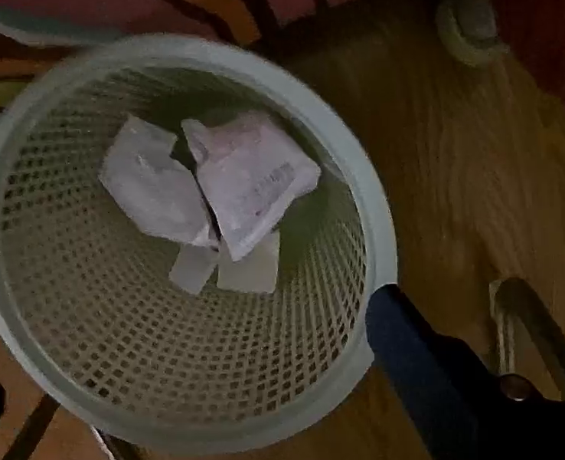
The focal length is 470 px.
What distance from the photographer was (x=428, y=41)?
42.3 cm

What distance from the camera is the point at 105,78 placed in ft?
0.76

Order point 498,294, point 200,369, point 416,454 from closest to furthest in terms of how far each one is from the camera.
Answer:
point 200,369
point 498,294
point 416,454

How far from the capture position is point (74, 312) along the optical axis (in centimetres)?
32.4

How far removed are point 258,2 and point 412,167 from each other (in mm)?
286

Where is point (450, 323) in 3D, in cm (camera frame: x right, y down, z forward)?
(19.2, 10.8, 50.3)

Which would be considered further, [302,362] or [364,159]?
[302,362]

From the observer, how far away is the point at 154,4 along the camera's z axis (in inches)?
6.97

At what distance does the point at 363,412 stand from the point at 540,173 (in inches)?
13.02

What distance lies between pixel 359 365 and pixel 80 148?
239 millimetres

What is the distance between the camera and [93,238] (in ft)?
1.20

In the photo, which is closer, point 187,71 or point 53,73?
point 53,73

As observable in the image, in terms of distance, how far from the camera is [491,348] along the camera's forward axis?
1.666 ft

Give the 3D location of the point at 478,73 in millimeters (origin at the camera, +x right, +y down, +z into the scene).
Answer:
(204, -146, 428)

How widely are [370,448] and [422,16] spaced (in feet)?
1.62

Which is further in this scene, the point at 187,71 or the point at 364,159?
the point at 187,71

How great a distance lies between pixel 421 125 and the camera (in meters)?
0.45

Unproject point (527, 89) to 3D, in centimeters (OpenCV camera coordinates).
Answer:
(26.4, -13.1, 42.8)

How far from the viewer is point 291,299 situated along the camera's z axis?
1.234 feet

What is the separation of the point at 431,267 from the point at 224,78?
0.33 metres

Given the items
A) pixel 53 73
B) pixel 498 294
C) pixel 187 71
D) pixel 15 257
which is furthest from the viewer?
pixel 498 294

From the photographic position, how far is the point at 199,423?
0.29 m

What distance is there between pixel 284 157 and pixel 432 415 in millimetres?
265
